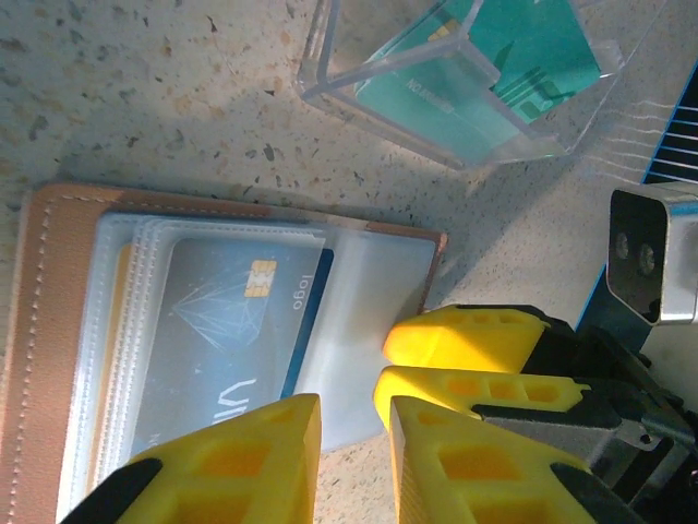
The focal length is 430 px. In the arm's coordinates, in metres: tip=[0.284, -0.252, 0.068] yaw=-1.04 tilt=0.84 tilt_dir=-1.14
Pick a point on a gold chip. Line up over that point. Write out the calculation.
Gold chip: pixel (261, 278)
Where the gripper would land: (241, 330)
Error right in the image ~ 0.009 m
Error up in the image ~ 0.013 m
Image right, in the arm's axes = (cos(yaw), sin(yaw)) = (cos(-1.04), sin(-1.04)) = (0.506, -0.862)
Image up, in the arm's axes = (-sin(yaw), cos(yaw)) = (0.862, 0.506)
Move = error right * image right + error up * image up = 0.009 * (0.506, -0.862) + 0.013 * (0.862, 0.506) = (0.016, -0.001) m
Goal = tip + move = (0.284, -0.252) + (0.016, -0.001) = (0.300, -0.253) m
Length of the move = sqrt(0.016**2 + (-0.001)**2) = 0.016 m
Already lined up (within 0.02 m)? 0.016 < 0.02, so yes
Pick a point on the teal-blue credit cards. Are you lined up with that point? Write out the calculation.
Teal-blue credit cards: pixel (513, 50)
Where the gripper would land: (241, 330)
Error right in the image ~ 0.090 m
Error up in the image ~ 0.065 m
Image right, in the arm's axes = (cos(yaw), sin(yaw)) = (cos(-1.04), sin(-1.04)) = (0.506, -0.862)
Image up, in the arm's axes = (-sin(yaw), cos(yaw)) = (0.862, 0.506)
Move = error right * image right + error up * image up = 0.090 * (0.506, -0.862) + 0.065 * (0.862, 0.506) = (0.102, -0.045) m
Goal = tip + move = (0.284, -0.252) + (0.102, -0.045) = (0.386, -0.297) m
Length of the move = sqrt(0.102**2 + (-0.045)**2) = 0.111 m
Lined up (within 0.02 m)? 0.111 >= 0.02, so no
